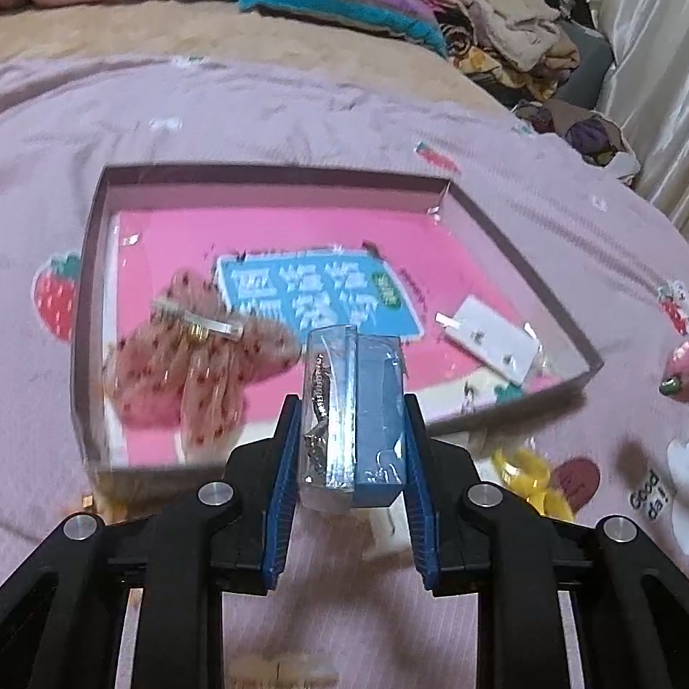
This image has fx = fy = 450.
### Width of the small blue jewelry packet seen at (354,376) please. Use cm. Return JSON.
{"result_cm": 2.5}

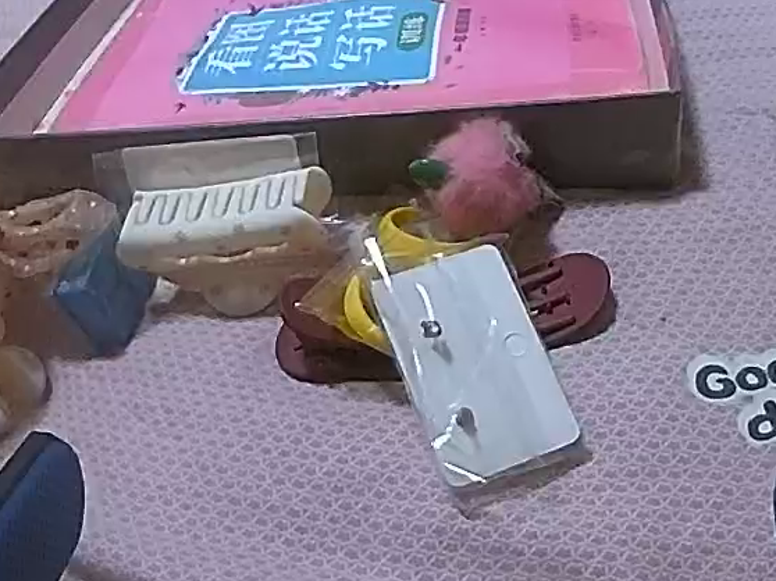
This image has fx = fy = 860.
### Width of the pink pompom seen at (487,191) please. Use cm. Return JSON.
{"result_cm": 3.6}

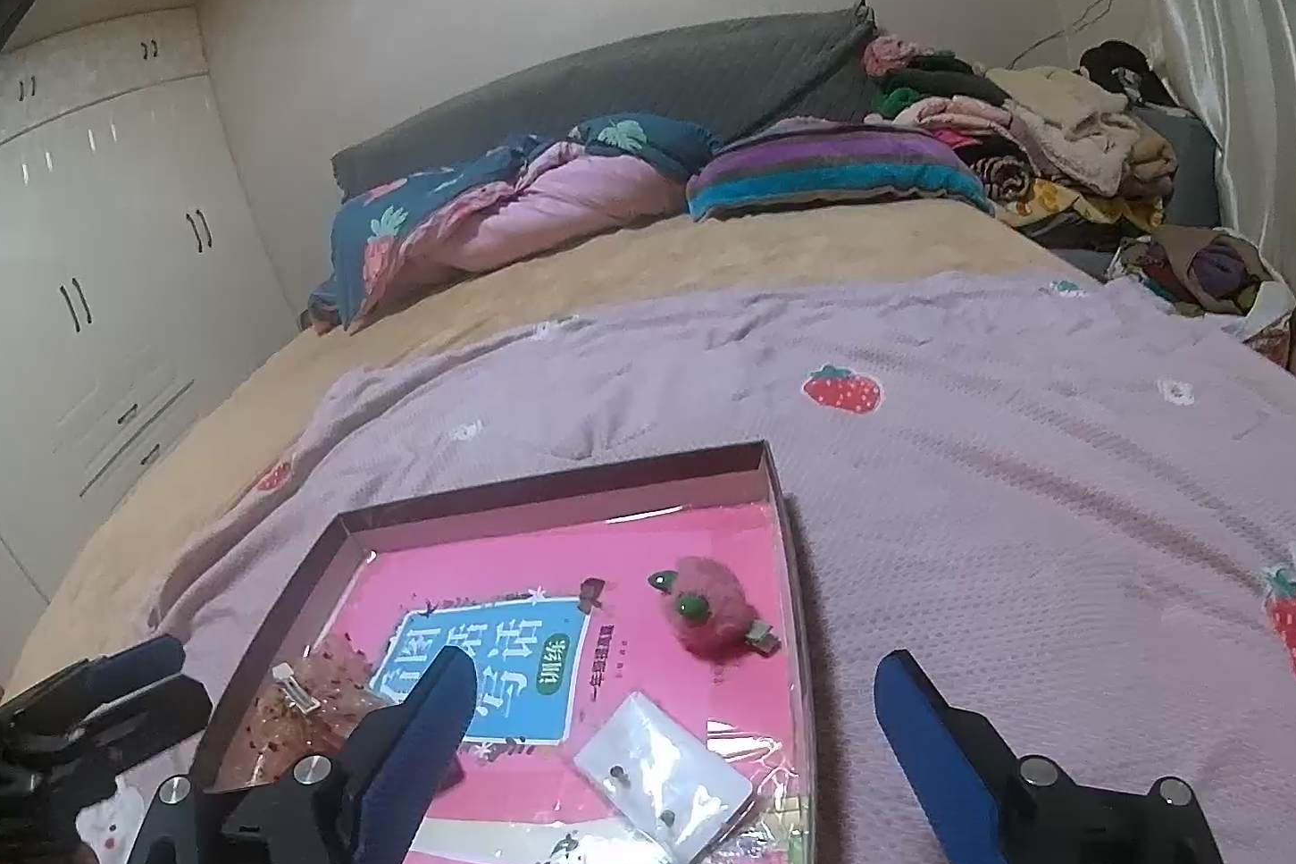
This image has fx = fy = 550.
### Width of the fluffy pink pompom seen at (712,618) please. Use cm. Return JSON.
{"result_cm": 3.4}

